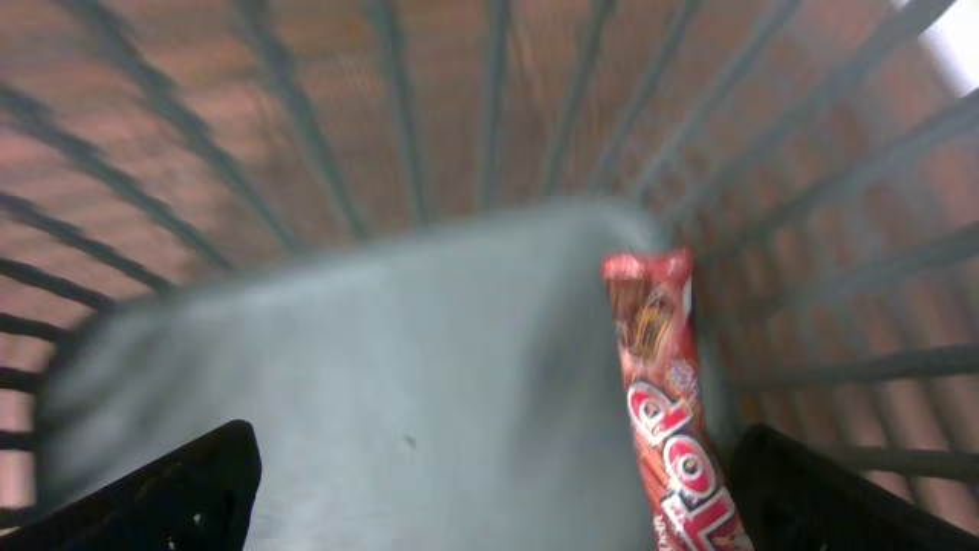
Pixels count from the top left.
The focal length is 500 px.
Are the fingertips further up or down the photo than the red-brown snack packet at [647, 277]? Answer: Down
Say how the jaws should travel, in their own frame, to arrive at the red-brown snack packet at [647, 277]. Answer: 0.088 metres to the right, 0.053 metres down, 0.184 metres forward
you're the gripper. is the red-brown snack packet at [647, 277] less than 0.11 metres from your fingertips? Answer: No
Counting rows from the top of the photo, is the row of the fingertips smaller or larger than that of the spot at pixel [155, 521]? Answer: Smaller
